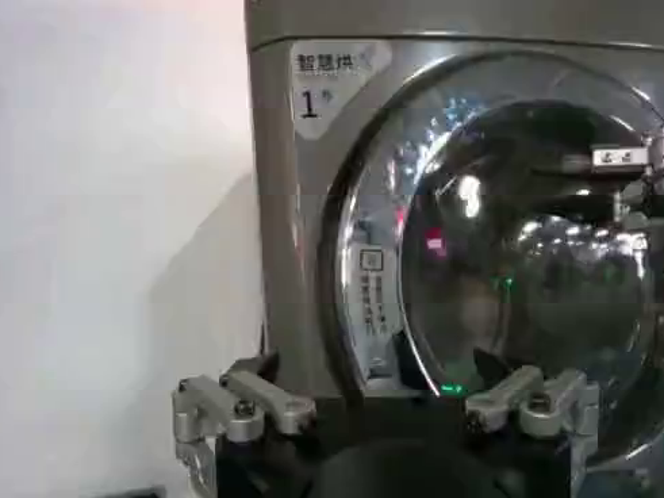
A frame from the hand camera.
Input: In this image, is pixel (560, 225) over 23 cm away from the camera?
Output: yes
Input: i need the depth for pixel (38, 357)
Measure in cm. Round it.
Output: 106 cm
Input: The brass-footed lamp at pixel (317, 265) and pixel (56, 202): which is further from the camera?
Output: not in frame
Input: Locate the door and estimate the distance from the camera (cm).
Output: (549, 271), 56 cm
